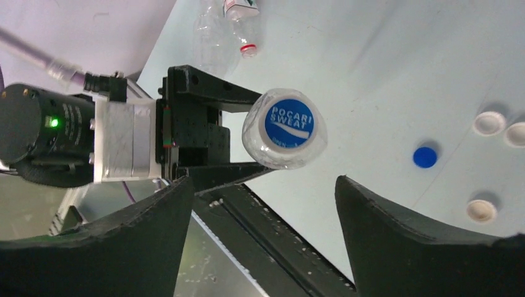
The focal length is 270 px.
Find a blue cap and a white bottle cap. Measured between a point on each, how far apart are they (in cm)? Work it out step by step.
Blue cap: at (425, 154), depth ≈ 36.9 cm
White bottle cap: at (489, 124), depth ≈ 33.9 cm
Offset across the image ≈ 7.7 cm
Depth offset = 36.9 - 33.9 = 3.0 cm
Total distance = √(offset across the image² + depth offset²) = √(7.7² + 3.0²) = 8.3 cm
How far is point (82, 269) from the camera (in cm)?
6.1
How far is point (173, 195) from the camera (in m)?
0.119
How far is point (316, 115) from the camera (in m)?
0.131
